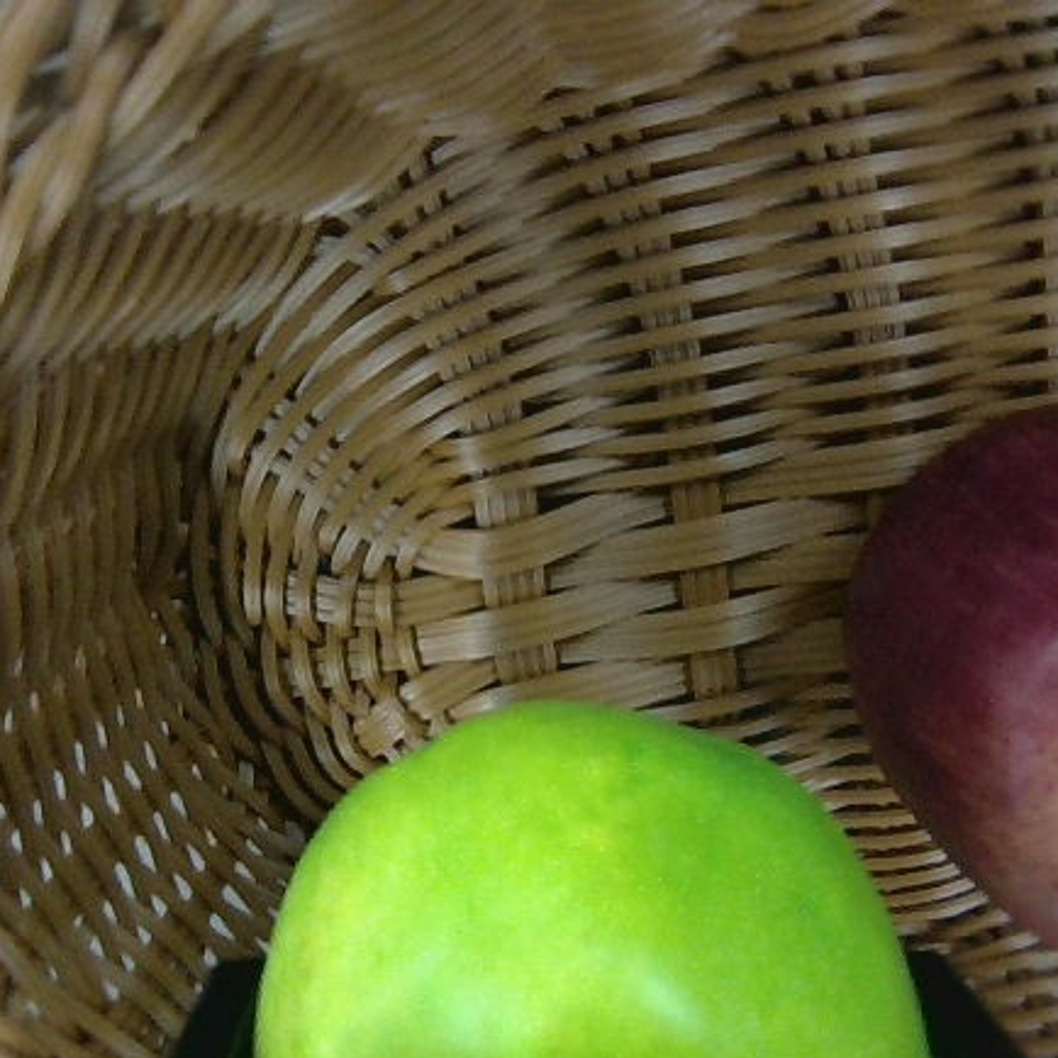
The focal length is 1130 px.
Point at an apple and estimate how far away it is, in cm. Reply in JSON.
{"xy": [576, 939], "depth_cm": 10.3}
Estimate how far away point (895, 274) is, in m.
0.187
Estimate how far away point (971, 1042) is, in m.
0.123
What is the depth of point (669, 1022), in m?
0.100
